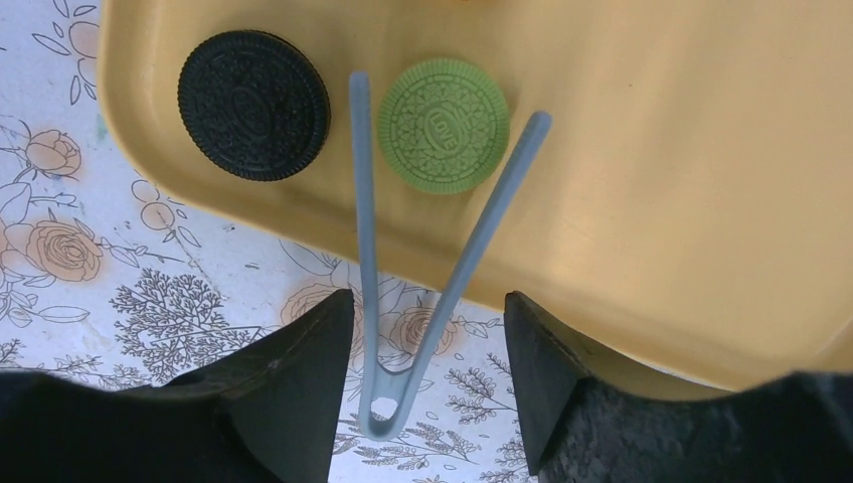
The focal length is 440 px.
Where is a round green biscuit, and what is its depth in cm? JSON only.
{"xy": [443, 133], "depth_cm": 14.4}
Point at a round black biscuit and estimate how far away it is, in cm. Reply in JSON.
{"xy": [252, 96], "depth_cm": 13.3}
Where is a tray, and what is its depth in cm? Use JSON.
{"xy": [673, 238], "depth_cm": 16.9}
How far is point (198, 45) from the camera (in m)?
0.127
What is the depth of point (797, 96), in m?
0.148
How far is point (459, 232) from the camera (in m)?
0.167
